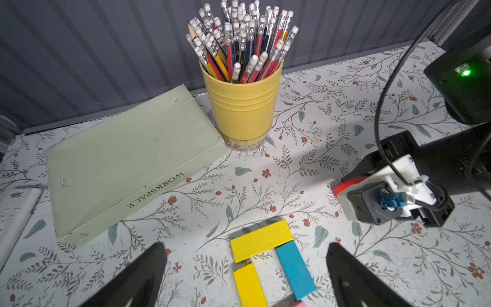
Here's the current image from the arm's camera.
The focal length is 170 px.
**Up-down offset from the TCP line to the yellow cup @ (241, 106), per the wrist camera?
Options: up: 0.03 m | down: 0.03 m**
up: 0.03 m

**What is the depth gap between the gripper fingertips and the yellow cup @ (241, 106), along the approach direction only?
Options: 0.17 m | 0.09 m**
0.17 m

